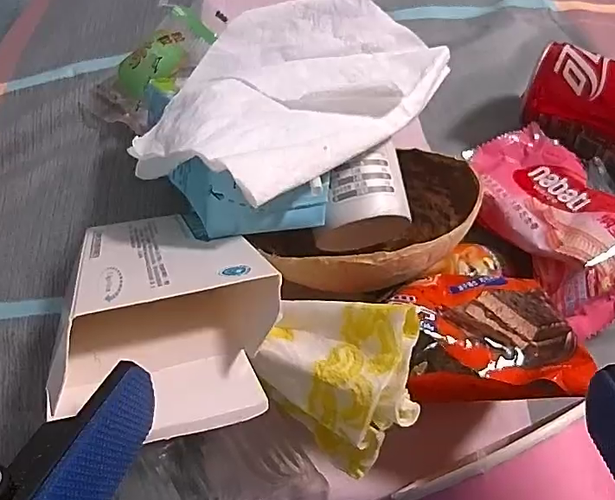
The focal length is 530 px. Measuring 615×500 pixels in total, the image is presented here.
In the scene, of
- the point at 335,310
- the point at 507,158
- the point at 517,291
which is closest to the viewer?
the point at 335,310

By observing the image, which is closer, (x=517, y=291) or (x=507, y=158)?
(x=517, y=291)

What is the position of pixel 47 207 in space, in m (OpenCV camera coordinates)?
(-0.152, -0.023, 0.282)

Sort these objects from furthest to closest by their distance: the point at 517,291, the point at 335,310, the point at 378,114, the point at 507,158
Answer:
the point at 507,158 → the point at 378,114 → the point at 517,291 → the point at 335,310

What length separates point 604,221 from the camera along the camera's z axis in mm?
206

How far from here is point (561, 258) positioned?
0.20 metres

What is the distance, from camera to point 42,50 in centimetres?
37.7

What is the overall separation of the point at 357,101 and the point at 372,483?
151 mm

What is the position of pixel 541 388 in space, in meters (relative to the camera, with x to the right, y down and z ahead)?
(0.072, 0.045, 0.151)

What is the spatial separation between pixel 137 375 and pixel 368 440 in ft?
0.26

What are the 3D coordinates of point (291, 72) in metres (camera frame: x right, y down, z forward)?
(-0.007, -0.073, 0.210)

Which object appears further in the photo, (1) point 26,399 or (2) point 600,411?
(1) point 26,399

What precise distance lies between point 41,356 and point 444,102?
268mm

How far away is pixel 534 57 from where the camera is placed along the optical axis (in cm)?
33.2

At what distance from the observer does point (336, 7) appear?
0.753 feet

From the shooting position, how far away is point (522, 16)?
360mm

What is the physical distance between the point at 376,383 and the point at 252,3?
34.2 centimetres

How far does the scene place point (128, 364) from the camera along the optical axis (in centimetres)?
10.5

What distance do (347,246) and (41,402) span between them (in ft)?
0.51

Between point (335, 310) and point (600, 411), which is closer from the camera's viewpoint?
point (600, 411)

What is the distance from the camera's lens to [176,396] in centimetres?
15.6

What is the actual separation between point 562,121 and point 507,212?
0.08 meters

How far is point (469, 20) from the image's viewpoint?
0.36 meters
